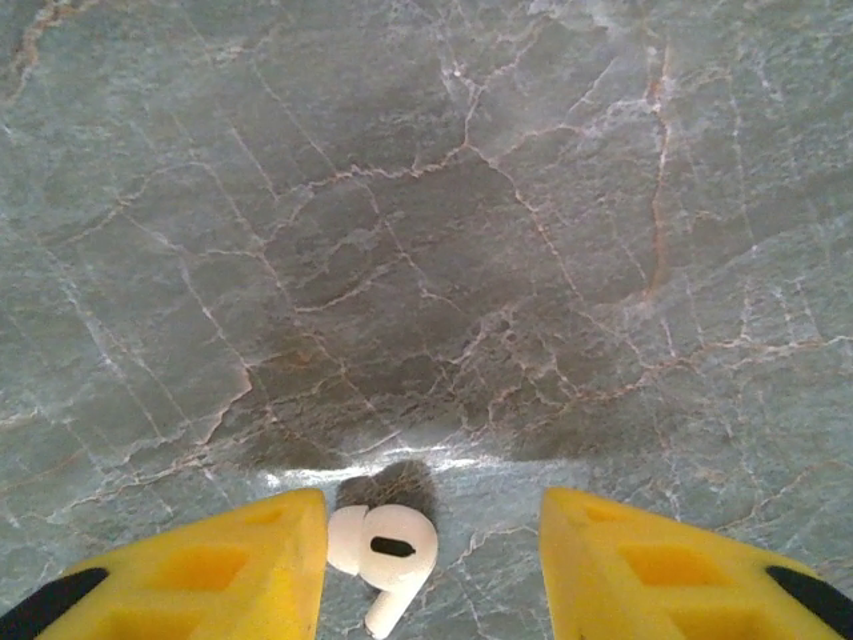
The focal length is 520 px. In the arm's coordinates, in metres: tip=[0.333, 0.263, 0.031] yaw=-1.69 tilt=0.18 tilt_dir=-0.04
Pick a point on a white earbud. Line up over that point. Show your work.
White earbud: at (387, 546)
Going straight down, the gripper lands at: (434, 472)
Gap right in the picture: about -0.010 m
Gap up in the picture: about -0.011 m
Picture right, in the arm's axes = (cos(yaw), sin(yaw)) = (cos(-1.69), sin(-1.69)) = (-0.119, -0.993)
Picture up, in the arm's axes = (-sin(yaw), cos(yaw)) = (0.993, -0.119)
Move = gap right * picture right + gap up * picture up = -0.010 * (-0.119, -0.993) + (-0.011) * (0.993, -0.119) = (-0.010, 0.011) m
Goal = tip + move = (0.333, 0.263) + (-0.010, 0.011) = (0.323, 0.274) m
Length of the move = sqrt((-0.010)^2 + 0.011^2) = 0.015 m
Already lined up (within 0.02 m)? 0.015 < 0.02, so yes
